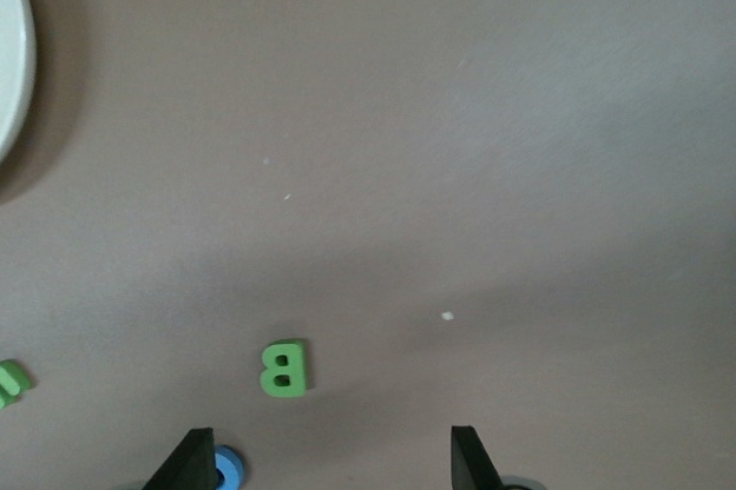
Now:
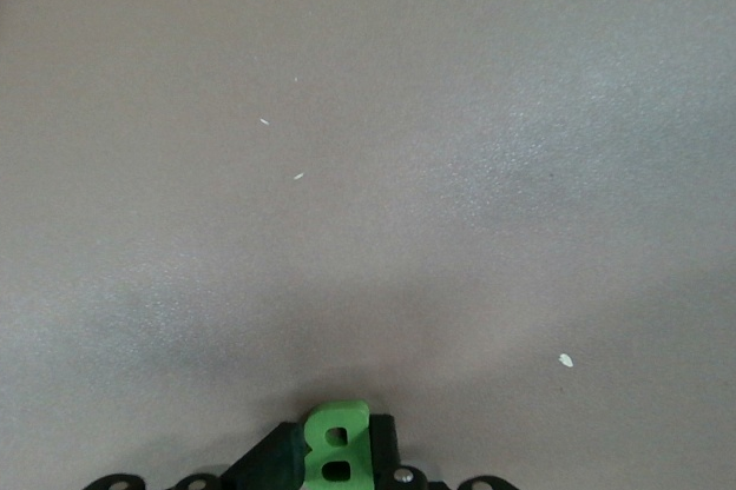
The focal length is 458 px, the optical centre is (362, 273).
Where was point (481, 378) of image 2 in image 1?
[396, 323]
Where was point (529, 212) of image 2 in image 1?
[428, 222]
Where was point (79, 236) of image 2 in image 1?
[147, 226]
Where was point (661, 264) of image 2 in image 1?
[507, 257]
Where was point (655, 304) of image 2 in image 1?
[503, 281]
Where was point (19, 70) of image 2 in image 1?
[108, 118]
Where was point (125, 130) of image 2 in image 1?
[176, 159]
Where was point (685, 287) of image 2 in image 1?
[521, 272]
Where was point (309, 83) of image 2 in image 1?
[294, 134]
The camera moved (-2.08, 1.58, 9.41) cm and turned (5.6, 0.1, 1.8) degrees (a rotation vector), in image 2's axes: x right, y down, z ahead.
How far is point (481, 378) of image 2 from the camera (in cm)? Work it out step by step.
Match in image 1: (396, 323)
Lens distortion: small
Corrected for the turn = (396, 323) rotated by (-5.6, -0.1, -1.8) degrees = (398, 368)
Parallax in x = 398 − 481 = -83 px
Pixels from centre = 398 − 362 = 36 px
Depth = (focal length × move right − pixels from centre × move ahead) / parallax = (458 × (-2.08) − 36 × 9.41) / (-83) = (-952.64 − 338.76) / (-83) = -1291.4 / (-83) = 15.6 cm
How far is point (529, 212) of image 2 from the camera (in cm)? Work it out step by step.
Match in image 1: (428, 222)
Lens distortion: small
Corrected for the turn = (428, 222) rotated by (-5.6, -0.1, -1.8) degrees = (426, 265)
Parallax in x = 426 − 529 = -103 px
Pixels from centre = 426 − 362 = 64 px
Depth = (focal length × move right − pixels from centre × move ahead) / parallax = (458 × (-2.08) − 64 × 9.41) / (-103) = (-952.64 − 602.24) / (-103) = -1554.88 / (-103) = 15.1 cm
